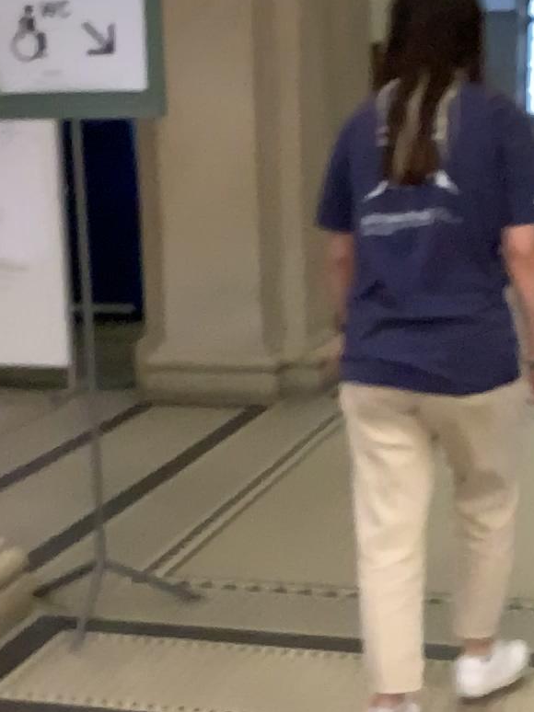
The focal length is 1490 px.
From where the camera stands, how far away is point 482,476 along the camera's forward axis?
11.0 ft

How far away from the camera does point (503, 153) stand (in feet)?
10.3

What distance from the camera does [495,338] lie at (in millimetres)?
3133

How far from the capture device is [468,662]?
355cm

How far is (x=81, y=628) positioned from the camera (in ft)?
13.6

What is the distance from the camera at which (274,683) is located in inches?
147
